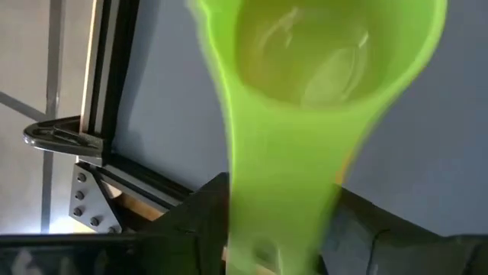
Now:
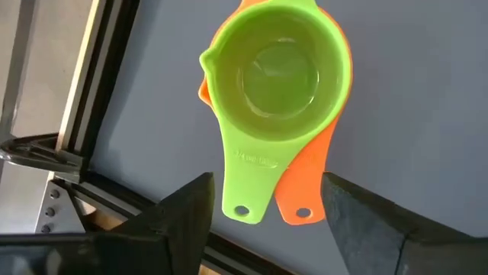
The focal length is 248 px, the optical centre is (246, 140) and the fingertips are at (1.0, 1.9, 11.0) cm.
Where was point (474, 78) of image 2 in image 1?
out of view
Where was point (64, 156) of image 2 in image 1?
[85, 138]
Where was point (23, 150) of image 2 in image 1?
[46, 134]
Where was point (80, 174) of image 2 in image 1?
[102, 157]
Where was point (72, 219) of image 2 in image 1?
[100, 203]
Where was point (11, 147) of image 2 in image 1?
[34, 131]
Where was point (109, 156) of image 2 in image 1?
[130, 137]
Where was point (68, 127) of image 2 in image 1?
[86, 108]
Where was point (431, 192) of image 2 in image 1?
out of view
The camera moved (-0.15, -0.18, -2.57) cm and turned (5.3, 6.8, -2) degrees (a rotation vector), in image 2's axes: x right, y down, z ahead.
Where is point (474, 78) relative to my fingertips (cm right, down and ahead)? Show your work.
Match in image 1: out of view, so can't triangulate
Depth by eye: about 17.9 cm
Right of the camera: about 16.7 cm
Down from the camera: about -4.5 cm
Offset = (right, down, depth) - fingertips = (16.7, -4.5, 17.9) - (1.0, 1.9, 11.0) = (15.7, -6.4, 6.9) cm
If I closed now, would that point be between the fingertips? no
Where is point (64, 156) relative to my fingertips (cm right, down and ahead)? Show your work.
Match in image 1: (85, 138)
Lens distortion: small
Without the rotation = (85, 138) rotated by (-5.3, -6.8, 2) degrees = (39, 155)
Shift in x = 39 - 64 = -25 px
Pixels from centre = 39 - 246 = -207 px
Depth = (focal length * move right - pixels from centre * move ahead) / shift = (248 * (-0.15) - (-207) * (-2.57)) / (-25) = (-37.2 - 531.99) / (-25) = -569.19 / (-25) = 22.8 cm
Right of the camera: about -16.9 cm
Down from the camera: about 1.5 cm
Offset = (right, down, depth) - fingertips = (-16.9, 1.5, 22.8) - (1.0, 1.9, 11.0) = (-17.9, -0.4, 11.8) cm
If I closed now, would that point be between the fingertips? no
